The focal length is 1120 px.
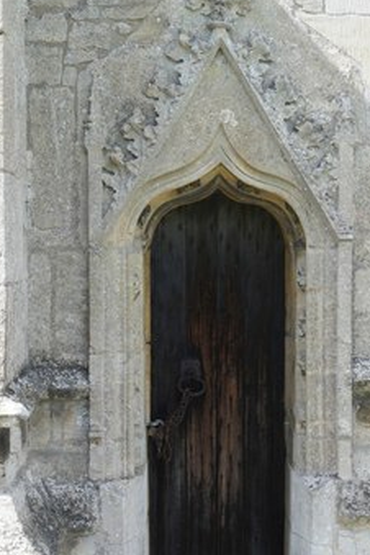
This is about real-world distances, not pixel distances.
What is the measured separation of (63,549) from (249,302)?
1706mm

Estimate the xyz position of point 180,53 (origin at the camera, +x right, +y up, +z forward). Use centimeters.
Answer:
(-2, 108, 547)

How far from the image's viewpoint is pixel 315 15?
5516mm

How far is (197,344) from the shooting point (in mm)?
6230

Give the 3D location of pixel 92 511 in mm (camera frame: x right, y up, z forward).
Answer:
(-450, -1137, 5421)

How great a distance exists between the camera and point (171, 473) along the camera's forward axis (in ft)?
20.6

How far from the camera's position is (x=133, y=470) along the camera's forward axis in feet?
18.2

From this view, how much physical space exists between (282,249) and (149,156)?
112 cm

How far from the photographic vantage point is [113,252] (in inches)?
215

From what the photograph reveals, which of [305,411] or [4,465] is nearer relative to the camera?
[4,465]

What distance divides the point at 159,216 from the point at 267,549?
2.00 meters

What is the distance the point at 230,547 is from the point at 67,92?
2672 millimetres

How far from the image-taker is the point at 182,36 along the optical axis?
5.44 metres

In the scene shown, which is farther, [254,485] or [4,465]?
[254,485]

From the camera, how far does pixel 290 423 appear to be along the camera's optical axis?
19.3 feet

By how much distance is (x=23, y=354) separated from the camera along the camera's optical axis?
17.4 ft

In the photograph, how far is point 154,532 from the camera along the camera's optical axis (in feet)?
20.6

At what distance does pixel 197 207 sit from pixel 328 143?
989mm

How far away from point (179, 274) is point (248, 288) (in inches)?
15.3

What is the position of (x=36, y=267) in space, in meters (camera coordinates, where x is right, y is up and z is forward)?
(-0.72, 0.05, 5.51)

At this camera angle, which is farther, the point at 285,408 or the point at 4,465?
the point at 285,408
